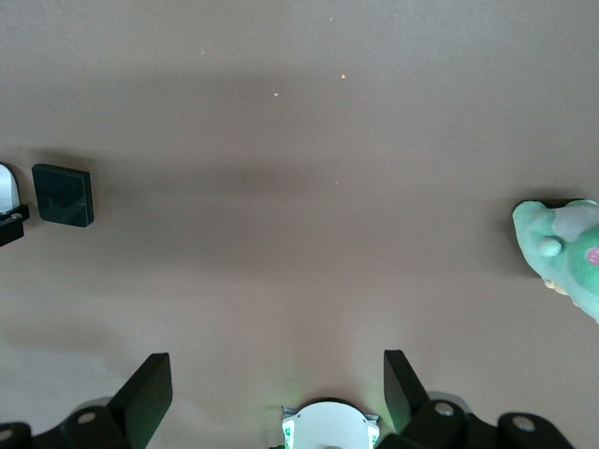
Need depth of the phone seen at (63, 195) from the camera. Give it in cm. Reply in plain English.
It's about 50.6cm away.
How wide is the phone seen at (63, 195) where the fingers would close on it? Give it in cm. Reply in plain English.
Just about 7.8cm.
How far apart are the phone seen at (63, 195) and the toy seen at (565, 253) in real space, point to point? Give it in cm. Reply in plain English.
Estimated: 64.4cm.
